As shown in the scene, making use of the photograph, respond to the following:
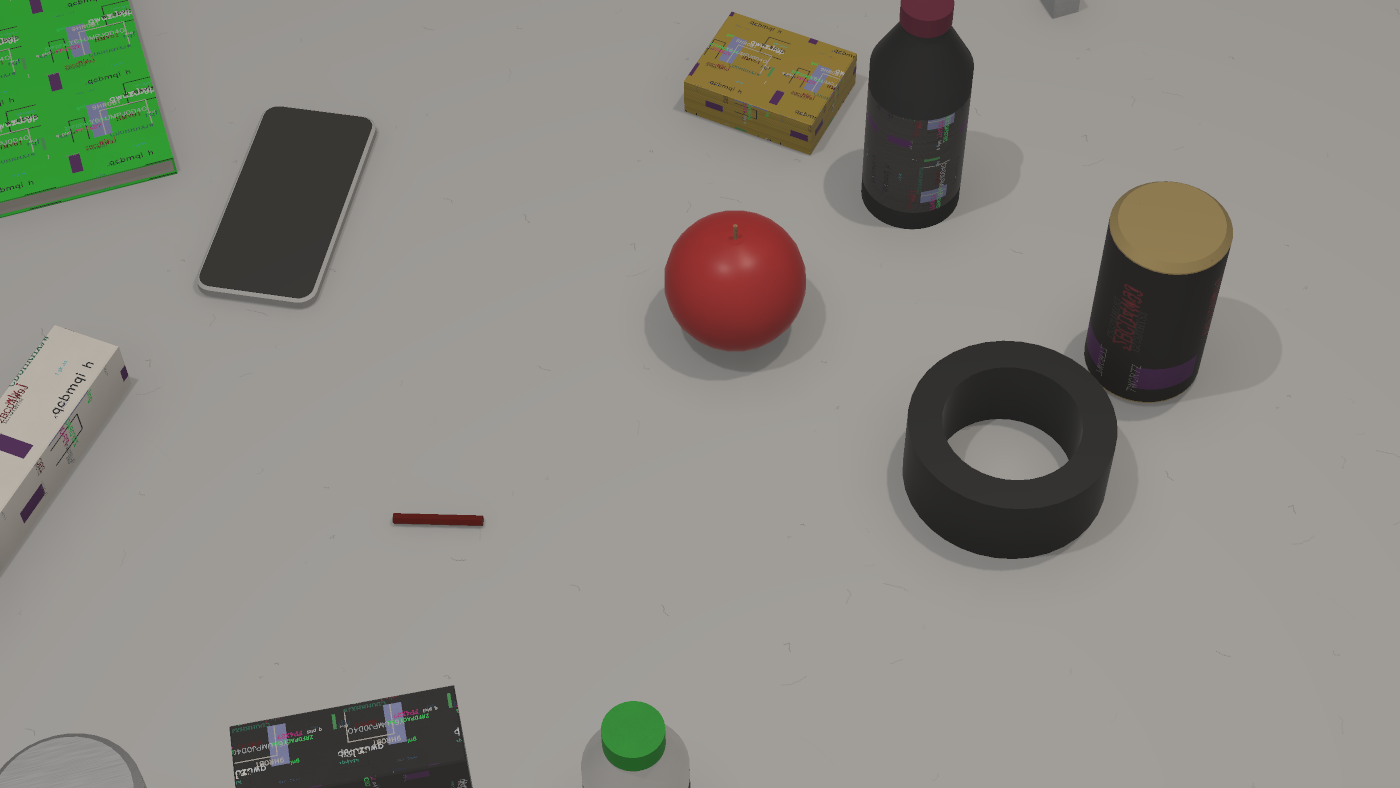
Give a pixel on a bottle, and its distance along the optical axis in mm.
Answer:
(917, 118), 1352 mm

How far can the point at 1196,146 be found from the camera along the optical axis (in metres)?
1.467

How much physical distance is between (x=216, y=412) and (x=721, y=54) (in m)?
0.388

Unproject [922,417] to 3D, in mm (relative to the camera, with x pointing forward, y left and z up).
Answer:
(1284, -121, -13)

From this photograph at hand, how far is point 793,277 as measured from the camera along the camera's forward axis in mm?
1332

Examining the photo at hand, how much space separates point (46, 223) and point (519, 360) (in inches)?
12.28

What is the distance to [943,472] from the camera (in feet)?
4.139

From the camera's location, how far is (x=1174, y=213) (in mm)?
1272

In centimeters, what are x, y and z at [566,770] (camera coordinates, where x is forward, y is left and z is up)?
(121.0, 6.8, -19.3)

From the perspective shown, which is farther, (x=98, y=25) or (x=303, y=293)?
(x=98, y=25)

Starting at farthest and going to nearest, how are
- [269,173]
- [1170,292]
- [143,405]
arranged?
[269,173], [143,405], [1170,292]

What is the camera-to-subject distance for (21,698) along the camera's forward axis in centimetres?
123.8

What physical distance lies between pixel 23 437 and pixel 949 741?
0.528 m

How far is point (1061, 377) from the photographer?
1299mm

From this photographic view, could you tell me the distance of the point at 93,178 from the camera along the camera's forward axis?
144.1 centimetres

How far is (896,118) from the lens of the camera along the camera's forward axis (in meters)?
1.357

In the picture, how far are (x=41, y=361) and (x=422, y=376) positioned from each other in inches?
8.38

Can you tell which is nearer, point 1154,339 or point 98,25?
point 1154,339
